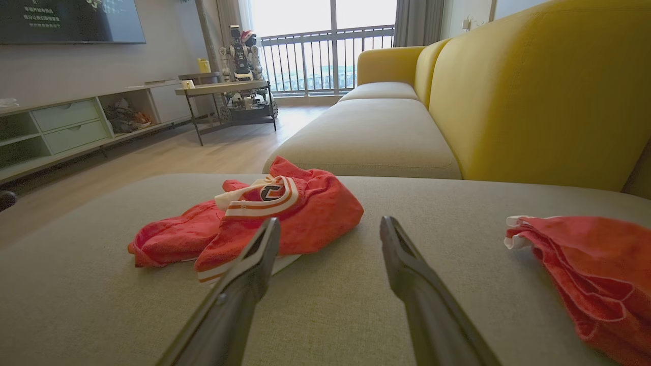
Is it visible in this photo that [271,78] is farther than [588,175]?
Yes

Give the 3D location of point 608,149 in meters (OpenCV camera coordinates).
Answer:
(0.555, -0.106, 0.466)

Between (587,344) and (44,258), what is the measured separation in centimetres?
59.7

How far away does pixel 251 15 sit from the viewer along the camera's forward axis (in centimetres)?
348.2

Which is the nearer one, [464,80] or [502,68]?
[502,68]

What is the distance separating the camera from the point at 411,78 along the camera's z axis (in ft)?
8.229

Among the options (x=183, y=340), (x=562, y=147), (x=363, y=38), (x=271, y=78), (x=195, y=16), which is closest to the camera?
(x=183, y=340)

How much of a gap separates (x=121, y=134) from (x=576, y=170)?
9.053ft

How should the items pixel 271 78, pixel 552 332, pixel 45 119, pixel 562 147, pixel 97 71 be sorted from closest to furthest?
pixel 552 332, pixel 562 147, pixel 45 119, pixel 97 71, pixel 271 78

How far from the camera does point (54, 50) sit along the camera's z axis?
5.755 ft

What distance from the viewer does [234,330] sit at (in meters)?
0.065

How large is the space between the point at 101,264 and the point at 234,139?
7.173 feet

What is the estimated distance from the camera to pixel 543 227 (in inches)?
8.79

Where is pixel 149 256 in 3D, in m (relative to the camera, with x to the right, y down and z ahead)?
(-0.196, 0.060, 0.274)

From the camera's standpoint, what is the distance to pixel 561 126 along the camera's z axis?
0.478 meters

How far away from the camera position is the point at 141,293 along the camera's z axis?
257 mm

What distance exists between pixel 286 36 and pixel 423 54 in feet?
8.006

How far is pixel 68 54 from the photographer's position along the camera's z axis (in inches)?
72.82

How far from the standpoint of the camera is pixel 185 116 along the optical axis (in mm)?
2613

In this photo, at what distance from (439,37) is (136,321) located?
3.835 metres

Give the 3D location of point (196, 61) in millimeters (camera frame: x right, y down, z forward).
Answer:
(-1627, -1783, 3094)

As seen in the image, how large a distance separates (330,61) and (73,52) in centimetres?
289.3

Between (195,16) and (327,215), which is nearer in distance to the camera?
(327,215)
